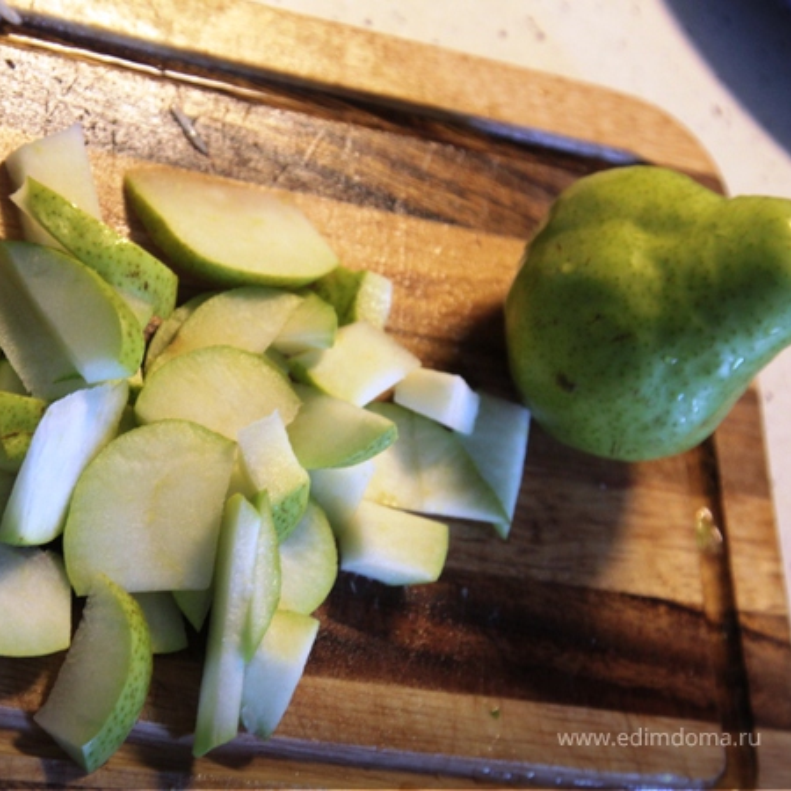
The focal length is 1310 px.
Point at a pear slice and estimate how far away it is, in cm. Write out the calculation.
Location: (229, 628)
Edges: (208, 751), (243, 498)
Size in the image = √((243 - 208)² + (751 - 498)²) = 255 px
True size ≈ 5.7 cm
Depth = focal length × true size / size in the image = 1310 × 5.7 / 255 = 29.3 cm
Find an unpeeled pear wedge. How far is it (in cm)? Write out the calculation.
Location: (227, 229)
Edges: (125, 187), (333, 268)
Size in the image = √((333 - 125)² + (268 - 187)²) = 223 px
True size ≈ 5.5 cm
Depth = focal length × true size / size in the image = 1310 × 5.5 / 223 = 32.3 cm
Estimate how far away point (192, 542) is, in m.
0.294
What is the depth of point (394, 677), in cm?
31.8
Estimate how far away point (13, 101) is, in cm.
32.3
